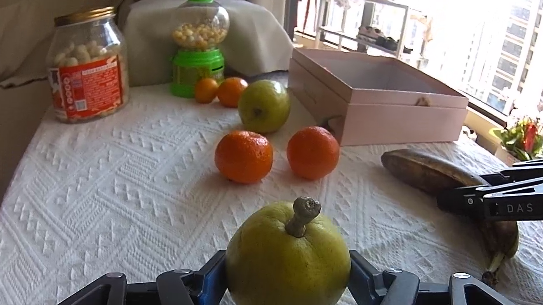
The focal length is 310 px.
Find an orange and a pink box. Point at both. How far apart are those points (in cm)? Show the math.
Orange: pixel (244, 154), depth ≈ 24.0 cm
Pink box: pixel (372, 100), depth ≈ 31.6 cm
Difference across the image ≈ 14.2 cm
Depth difference = 31.6 - 24.0 = 7.6 cm
Straight-line distance = √(difference across the image² + depth difference²) = √(14.2² + 7.6²) = 16.1 cm
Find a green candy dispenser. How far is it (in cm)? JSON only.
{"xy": [200, 20], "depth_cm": 37.6}
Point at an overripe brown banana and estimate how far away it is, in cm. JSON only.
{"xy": [432, 174], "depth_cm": 26.8}
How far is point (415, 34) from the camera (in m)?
1.935
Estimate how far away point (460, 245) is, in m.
0.223
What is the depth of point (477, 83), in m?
1.932
